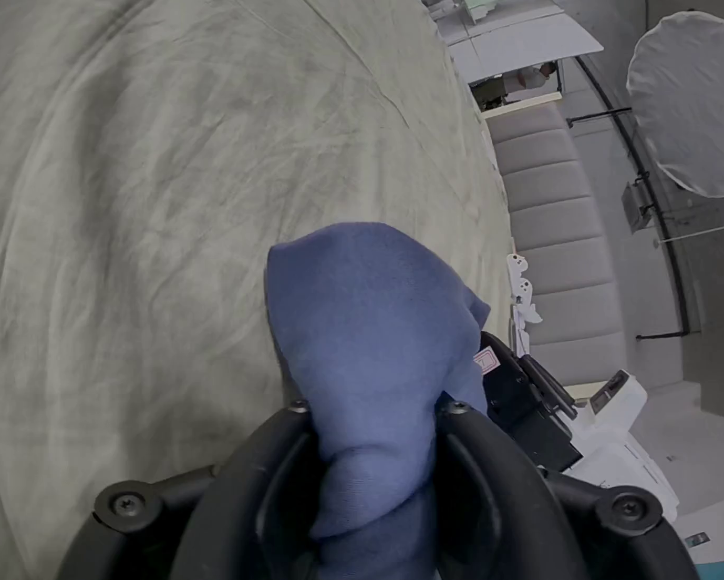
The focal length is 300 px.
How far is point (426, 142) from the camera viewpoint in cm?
28.3

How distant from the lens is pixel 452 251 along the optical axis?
0.298 metres

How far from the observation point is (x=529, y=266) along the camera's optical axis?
3.033 feet

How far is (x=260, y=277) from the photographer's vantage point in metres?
0.094

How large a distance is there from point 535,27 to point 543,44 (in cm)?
45.8

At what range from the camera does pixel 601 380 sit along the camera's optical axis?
732 millimetres

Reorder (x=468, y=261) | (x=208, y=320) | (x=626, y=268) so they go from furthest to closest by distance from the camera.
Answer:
(x=626, y=268) > (x=468, y=261) > (x=208, y=320)

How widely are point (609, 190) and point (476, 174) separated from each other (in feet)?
26.170

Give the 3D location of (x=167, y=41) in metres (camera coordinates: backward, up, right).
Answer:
(-0.061, 0.078, -0.066)

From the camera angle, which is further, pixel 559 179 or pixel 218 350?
pixel 559 179

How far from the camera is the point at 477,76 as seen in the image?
85.60 inches

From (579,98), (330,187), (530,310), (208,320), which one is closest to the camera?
(208,320)

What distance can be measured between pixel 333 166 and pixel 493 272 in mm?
465

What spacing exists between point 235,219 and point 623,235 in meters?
8.030

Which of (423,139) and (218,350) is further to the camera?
(423,139)

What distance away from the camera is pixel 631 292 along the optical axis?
4.803 meters

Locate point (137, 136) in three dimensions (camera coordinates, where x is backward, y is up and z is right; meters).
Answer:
(-0.058, 0.038, -0.060)

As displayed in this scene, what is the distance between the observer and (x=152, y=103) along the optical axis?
0.197ft

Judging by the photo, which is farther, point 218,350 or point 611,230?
point 611,230

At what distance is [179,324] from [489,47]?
11.716 ft

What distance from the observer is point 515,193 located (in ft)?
3.226

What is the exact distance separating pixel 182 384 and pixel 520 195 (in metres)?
1.167

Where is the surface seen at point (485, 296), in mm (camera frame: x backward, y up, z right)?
(-421, -13, 182)
